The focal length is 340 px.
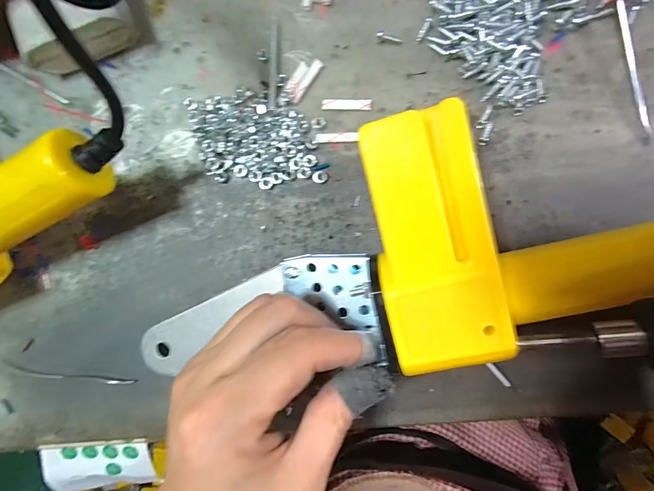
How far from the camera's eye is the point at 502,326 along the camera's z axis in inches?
5.26

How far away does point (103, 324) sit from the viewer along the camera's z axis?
0.207 metres

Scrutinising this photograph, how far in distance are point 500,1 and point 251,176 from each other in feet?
0.539

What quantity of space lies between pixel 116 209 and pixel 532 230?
242 millimetres

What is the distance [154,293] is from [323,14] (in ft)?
0.633

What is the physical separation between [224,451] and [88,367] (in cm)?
14.8

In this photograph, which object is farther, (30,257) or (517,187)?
(30,257)

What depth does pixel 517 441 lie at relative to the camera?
0.881 ft

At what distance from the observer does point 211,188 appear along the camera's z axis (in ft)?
0.655

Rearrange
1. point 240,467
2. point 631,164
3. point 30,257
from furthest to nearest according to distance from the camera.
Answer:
1. point 30,257
2. point 631,164
3. point 240,467

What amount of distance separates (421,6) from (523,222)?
0.135 m

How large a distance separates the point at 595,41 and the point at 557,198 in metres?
0.088

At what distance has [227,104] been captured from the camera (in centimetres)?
19.4

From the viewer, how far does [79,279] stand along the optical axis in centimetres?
20.7

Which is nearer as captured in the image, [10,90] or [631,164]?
[631,164]

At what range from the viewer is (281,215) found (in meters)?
0.196

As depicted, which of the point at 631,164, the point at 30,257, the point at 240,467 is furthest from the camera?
the point at 30,257

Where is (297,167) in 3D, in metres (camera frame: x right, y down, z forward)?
(-0.017, -0.045, 0.193)

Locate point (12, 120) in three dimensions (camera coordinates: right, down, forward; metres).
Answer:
(-0.192, -0.076, 0.207)

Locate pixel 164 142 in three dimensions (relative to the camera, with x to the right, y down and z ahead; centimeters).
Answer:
(-9.8, -6.3, 20.4)

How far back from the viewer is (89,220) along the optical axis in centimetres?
20.5

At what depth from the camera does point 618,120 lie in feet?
0.584
